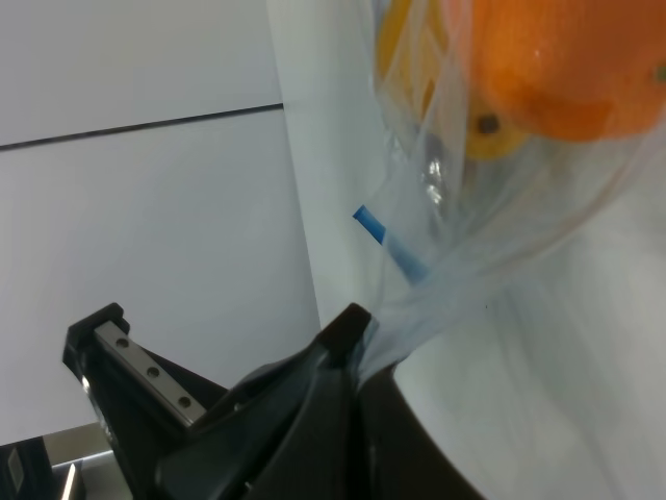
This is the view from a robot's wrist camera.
the spot at pixel column 298, row 273 distance from lens ... 810mm
the spot at pixel column 121, row 96 distance from lens ... 712mm
the spot at pixel column 453, row 476 distance from lens ... 81mm
the spot at pixel column 351, row 232 distance from lens ... 554mm
the spot at pixel column 365, row 478 distance from lens ... 96mm
